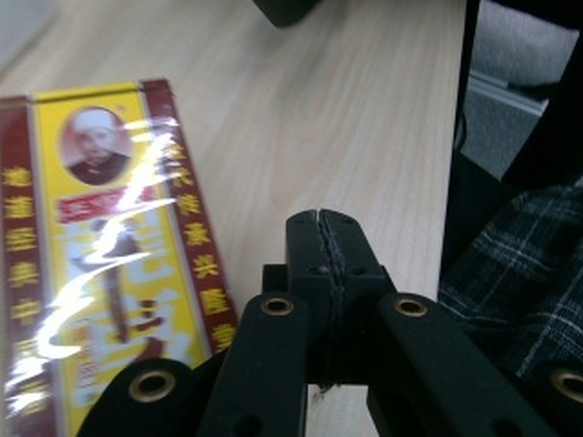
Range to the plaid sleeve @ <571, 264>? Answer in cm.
22.4 centimetres

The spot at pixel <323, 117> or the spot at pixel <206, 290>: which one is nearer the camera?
The spot at pixel <206, 290>

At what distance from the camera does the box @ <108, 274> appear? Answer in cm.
11.1 centimetres

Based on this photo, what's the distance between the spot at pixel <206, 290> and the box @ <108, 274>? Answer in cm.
2.8 centimetres

